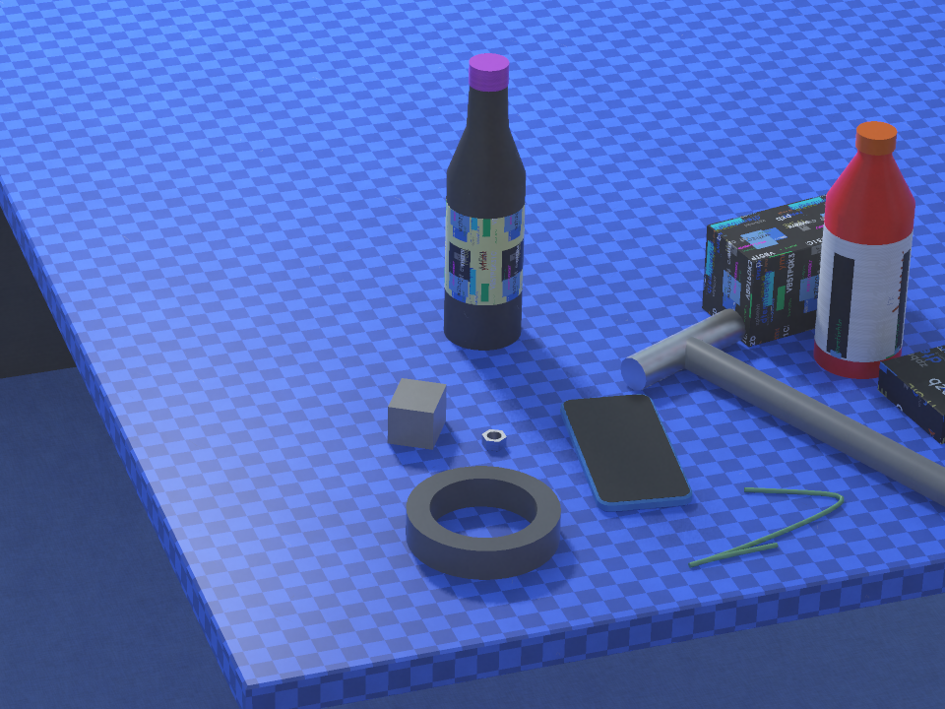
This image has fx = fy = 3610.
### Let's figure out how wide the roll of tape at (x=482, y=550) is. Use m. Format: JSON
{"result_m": 0.11}

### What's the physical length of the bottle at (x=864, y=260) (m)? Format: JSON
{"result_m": 0.20}

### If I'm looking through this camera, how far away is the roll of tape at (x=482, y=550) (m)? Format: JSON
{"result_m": 2.49}

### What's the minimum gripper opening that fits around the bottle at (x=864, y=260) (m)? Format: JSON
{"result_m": 0.07}

